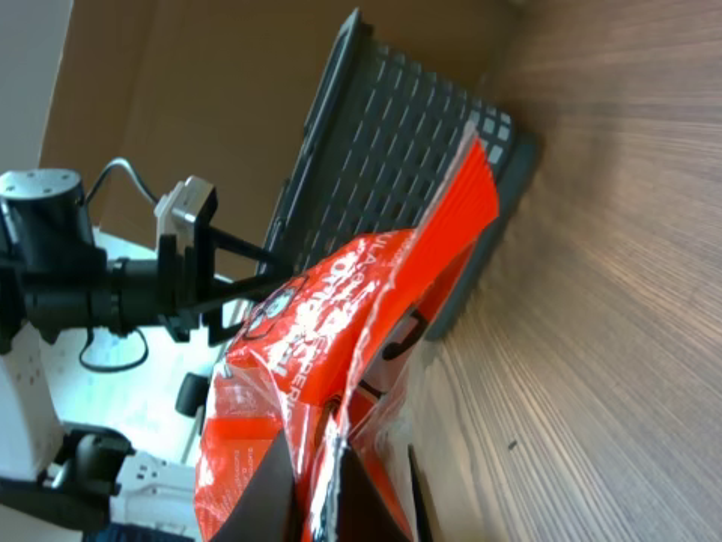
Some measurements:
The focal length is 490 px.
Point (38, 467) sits 45.1 centimetres from the camera.
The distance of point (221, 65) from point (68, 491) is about 74.1 centimetres.
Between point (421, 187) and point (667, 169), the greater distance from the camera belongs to point (421, 187).
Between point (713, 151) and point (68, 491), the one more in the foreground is point (713, 151).
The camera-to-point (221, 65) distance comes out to 88.6 centimetres.
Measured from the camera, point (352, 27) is 54.2 centimetres away.
